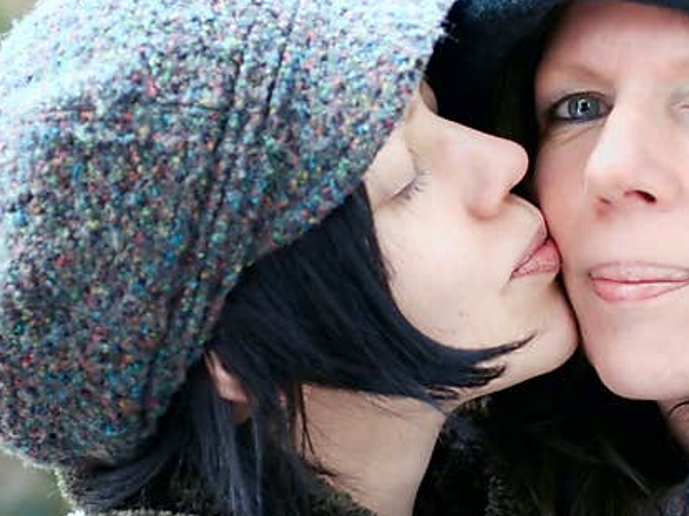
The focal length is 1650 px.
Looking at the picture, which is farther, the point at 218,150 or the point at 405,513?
the point at 405,513

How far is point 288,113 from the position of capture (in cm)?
192

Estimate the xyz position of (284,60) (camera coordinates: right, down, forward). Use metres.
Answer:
(-0.07, -0.23, 1.93)

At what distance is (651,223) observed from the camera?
2.07m

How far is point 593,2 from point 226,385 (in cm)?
69

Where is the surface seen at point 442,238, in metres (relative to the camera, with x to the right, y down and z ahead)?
(0.13, -0.03, 2.12)

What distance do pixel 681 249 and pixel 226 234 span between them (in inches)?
22.7

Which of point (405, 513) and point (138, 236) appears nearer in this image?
point (138, 236)

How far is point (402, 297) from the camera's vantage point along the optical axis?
6.88ft

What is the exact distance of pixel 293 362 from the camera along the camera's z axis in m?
2.03

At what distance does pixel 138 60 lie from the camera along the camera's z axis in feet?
6.16

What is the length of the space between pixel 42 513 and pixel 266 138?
4.58m

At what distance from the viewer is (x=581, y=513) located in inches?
88.6

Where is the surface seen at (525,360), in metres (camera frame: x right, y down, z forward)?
(0.24, 0.14, 2.20)

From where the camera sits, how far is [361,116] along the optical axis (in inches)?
76.4

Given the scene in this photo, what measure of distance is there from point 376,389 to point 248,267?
0.24 m

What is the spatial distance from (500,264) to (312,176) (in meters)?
0.34

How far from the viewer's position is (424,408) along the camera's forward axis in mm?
2189

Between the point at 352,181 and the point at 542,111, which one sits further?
the point at 542,111

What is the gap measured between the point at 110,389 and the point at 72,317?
0.11 metres

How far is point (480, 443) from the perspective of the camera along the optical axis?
2.41 m
